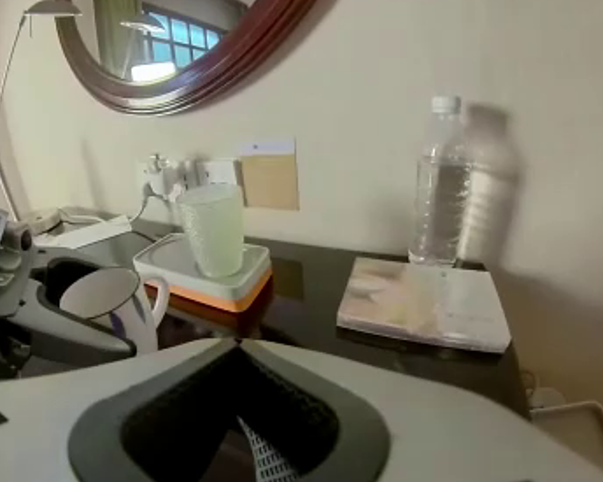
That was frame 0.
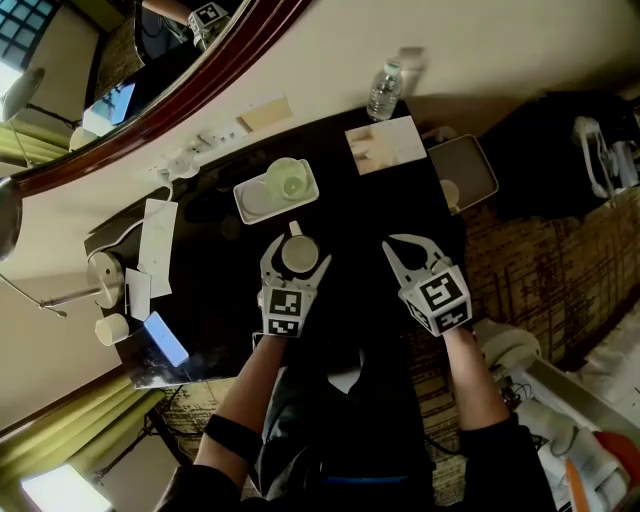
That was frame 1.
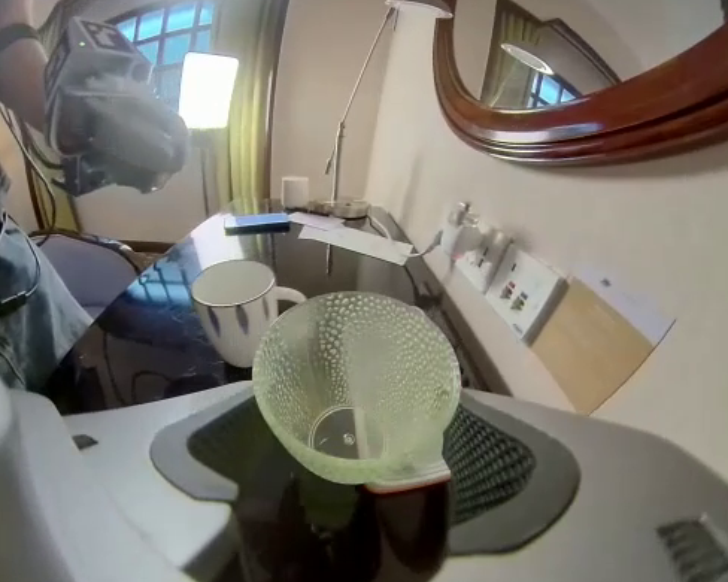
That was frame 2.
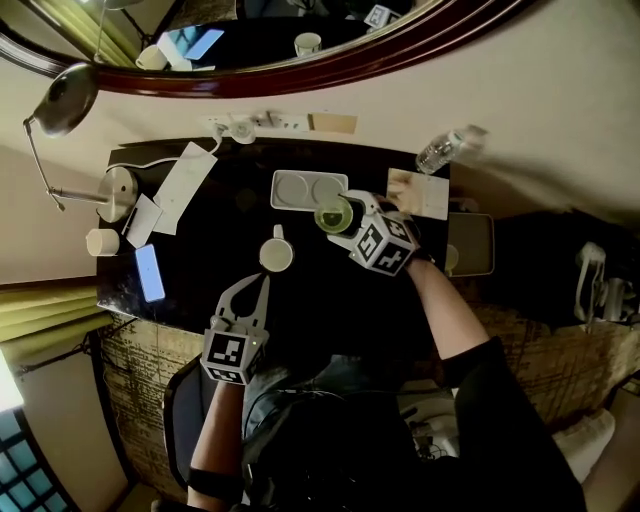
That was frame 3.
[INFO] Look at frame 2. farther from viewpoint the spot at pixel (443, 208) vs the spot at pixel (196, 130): The spot at pixel (196, 130).
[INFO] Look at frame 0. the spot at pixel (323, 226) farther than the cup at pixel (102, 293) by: 25 centimetres.
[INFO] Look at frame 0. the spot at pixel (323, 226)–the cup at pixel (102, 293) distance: 33 centimetres.
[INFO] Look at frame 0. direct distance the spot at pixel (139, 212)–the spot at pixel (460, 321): 66 centimetres.
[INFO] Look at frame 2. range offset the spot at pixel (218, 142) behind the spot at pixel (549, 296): 86 centimetres.
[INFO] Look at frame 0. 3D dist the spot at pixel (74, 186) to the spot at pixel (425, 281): 96 centimetres.
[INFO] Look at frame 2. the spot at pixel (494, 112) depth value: 24 centimetres.
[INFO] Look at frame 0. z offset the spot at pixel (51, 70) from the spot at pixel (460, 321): 21 centimetres.
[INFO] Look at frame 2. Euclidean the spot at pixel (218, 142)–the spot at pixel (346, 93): 83 centimetres.
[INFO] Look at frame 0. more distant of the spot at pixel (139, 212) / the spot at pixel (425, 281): The spot at pixel (139, 212).
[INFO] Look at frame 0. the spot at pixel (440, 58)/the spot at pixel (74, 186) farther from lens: The spot at pixel (74, 186).
